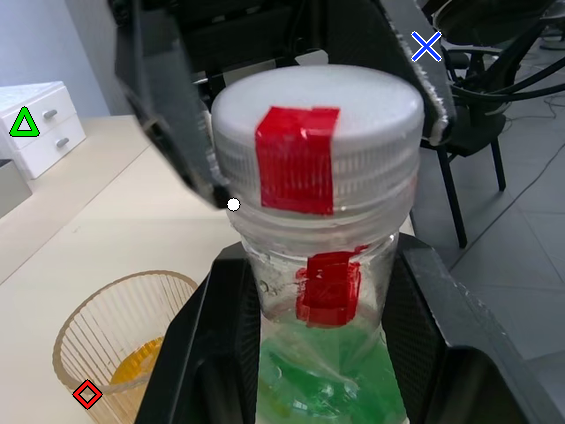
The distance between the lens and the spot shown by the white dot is 6.0 centimetres.
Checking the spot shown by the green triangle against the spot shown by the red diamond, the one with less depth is the spot shown by the red diamond.
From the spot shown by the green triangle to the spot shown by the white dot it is 58.7 centimetres.
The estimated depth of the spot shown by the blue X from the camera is 6.4 centimetres.
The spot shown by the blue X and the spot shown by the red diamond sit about 16.7 centimetres from each other.
